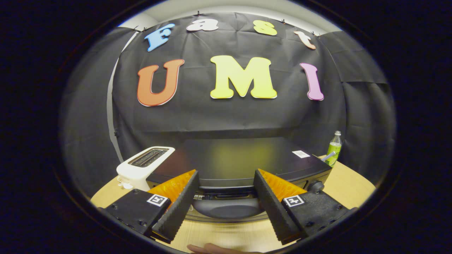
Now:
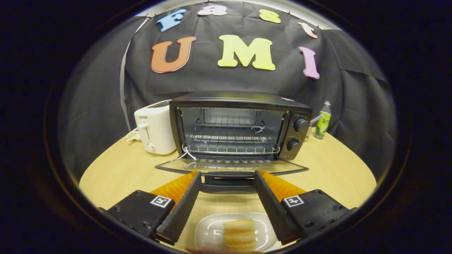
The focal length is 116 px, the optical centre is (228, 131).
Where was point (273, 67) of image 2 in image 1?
[274, 95]
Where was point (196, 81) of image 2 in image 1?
[187, 118]
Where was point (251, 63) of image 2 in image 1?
[249, 92]
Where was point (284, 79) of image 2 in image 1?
[287, 108]
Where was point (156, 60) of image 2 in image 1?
[142, 89]
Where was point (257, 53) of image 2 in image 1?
[255, 77]
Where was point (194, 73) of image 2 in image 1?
[184, 108]
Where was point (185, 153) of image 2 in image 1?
hidden
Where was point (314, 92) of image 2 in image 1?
[318, 116]
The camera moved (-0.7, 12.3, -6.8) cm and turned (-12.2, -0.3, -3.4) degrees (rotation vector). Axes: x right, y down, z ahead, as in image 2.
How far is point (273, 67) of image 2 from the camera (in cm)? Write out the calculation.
In image 1: (274, 95)
Lens distortion: too large to triangulate
Depth by eye ≈ 54.5 cm
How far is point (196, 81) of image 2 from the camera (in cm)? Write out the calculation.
In image 1: (187, 118)
Lens distortion: too large to triangulate
Depth by eye ≈ 55.0 cm
